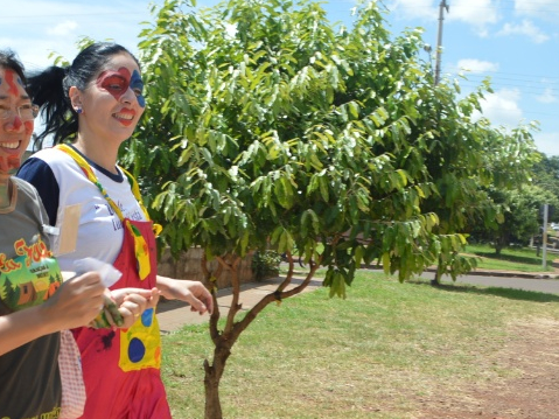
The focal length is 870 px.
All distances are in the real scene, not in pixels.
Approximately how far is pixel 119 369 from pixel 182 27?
8.31 ft

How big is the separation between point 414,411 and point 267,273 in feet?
39.0

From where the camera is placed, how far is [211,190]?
411cm

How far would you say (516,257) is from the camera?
41.5m

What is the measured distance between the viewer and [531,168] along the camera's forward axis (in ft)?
47.3

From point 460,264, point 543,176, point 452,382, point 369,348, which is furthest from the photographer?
point 543,176

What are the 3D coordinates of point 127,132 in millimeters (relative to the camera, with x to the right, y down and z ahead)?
(-479, -243, 2743)

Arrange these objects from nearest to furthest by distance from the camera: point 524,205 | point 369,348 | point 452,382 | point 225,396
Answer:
point 225,396 → point 452,382 → point 369,348 → point 524,205

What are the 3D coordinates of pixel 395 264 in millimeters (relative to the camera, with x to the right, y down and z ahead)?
(594, 286, 4580)

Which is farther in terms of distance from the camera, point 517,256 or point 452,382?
point 517,256

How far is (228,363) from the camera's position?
8.88m

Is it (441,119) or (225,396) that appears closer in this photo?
(441,119)

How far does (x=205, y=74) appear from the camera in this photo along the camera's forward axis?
4.70m

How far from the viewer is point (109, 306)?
190 centimetres

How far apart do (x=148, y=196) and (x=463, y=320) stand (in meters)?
10.3

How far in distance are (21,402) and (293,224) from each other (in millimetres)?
2735

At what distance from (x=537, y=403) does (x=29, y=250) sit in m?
6.95

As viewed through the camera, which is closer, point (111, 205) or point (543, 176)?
point (111, 205)

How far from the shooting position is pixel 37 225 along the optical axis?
79.4 inches

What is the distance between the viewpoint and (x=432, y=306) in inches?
627

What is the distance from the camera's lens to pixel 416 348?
35.3ft

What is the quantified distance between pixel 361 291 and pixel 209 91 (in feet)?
43.4

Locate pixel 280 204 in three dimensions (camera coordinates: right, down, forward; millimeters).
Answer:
(3, -22, 4342)
